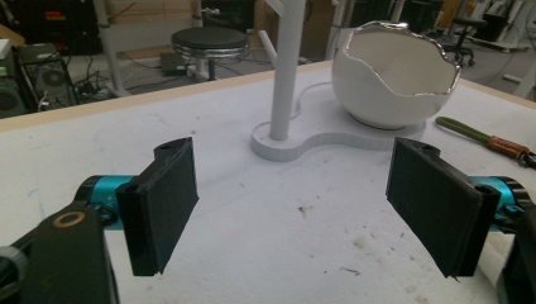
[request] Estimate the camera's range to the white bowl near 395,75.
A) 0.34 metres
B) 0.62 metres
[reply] A
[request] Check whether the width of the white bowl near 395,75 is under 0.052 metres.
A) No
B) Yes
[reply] A
